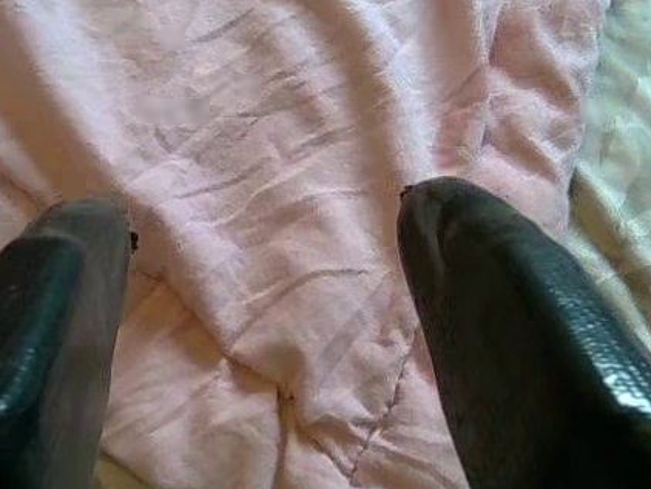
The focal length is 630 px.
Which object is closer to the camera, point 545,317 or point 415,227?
point 545,317

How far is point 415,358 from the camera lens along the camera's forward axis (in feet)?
0.68

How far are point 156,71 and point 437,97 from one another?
4.33 inches

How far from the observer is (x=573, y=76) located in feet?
0.89

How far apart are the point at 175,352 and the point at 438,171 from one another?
0.12 meters

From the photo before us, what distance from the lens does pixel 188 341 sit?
0.20m

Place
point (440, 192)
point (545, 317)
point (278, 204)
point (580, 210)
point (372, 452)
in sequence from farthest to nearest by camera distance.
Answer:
1. point (580, 210)
2. point (278, 204)
3. point (372, 452)
4. point (440, 192)
5. point (545, 317)

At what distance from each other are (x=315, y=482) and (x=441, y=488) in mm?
38

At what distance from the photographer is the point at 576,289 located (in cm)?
6.7

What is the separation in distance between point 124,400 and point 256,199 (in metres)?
0.08

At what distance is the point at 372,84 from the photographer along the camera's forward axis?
24.5 centimetres

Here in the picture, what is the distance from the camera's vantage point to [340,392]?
200mm

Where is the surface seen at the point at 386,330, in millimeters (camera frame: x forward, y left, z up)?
(210, -20, -29)

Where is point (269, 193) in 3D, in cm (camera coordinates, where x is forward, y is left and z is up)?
(22.3, 2.1, 1.8)

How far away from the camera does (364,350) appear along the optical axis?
20.6 centimetres

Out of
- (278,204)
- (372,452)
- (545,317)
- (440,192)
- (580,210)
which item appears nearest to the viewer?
(545,317)

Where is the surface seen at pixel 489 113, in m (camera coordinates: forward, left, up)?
(0.256, -0.064, 0.052)

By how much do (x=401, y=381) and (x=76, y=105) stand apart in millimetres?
149

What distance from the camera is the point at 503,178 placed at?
0.805ft

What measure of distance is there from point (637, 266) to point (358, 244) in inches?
4.54

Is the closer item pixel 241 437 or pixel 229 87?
pixel 241 437

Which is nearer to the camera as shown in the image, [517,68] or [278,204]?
[278,204]

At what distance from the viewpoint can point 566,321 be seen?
64 mm
